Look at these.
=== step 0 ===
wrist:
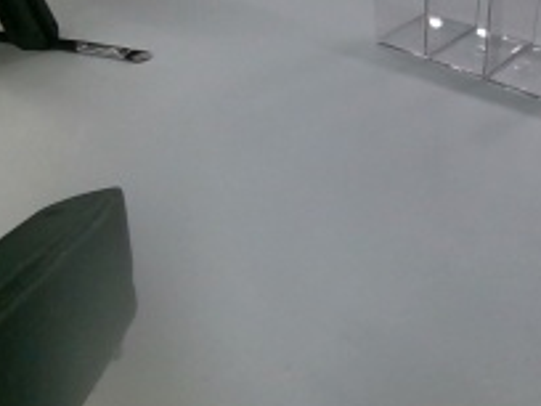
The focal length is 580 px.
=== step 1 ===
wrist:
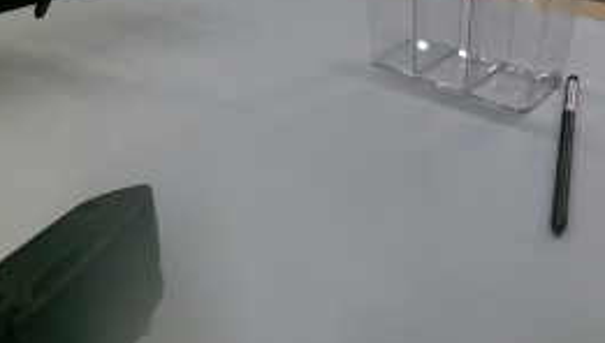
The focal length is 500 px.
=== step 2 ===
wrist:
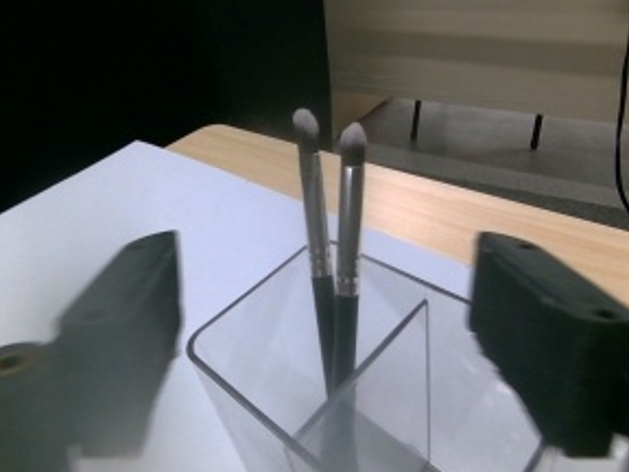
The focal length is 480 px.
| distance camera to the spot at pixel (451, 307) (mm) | 135 |
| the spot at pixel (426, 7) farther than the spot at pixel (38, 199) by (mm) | 874 |
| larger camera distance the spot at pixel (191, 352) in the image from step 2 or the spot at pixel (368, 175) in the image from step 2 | spot at pixel (368, 175) in the image from step 2 |
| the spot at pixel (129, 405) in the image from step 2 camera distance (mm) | 71 |
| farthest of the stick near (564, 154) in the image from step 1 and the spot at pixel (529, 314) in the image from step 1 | stick near (564, 154) in the image from step 1 |
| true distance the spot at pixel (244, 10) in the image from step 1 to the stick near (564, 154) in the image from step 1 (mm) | 342 |
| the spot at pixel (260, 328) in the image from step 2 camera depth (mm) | 154 |
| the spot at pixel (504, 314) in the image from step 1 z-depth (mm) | 192 |
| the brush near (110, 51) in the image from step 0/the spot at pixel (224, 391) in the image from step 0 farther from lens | brush near (110, 51) in the image from step 0 |
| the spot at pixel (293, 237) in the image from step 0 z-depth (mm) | 243 |
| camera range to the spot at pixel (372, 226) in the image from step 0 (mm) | 240 |
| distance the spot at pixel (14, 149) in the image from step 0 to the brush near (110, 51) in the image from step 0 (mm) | 110 |
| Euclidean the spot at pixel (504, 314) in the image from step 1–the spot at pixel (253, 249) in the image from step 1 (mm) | 114 |
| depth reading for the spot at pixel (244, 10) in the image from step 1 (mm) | 495 |
